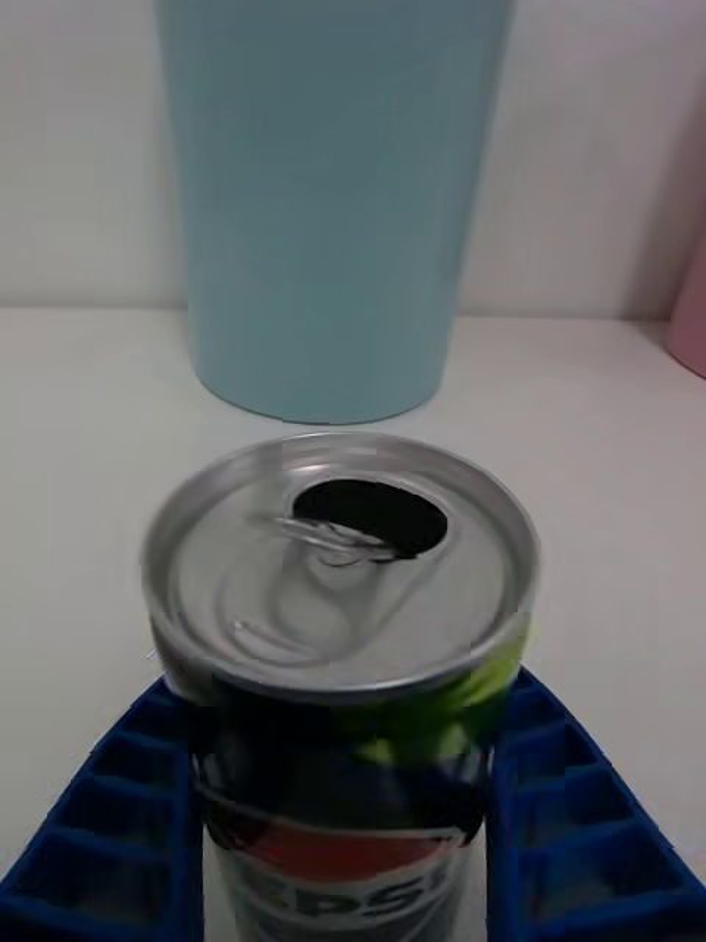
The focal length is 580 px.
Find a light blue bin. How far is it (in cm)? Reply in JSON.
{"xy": [327, 195], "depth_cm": 23.0}
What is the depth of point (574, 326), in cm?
42.9
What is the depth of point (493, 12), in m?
0.21
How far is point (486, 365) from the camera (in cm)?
36.5
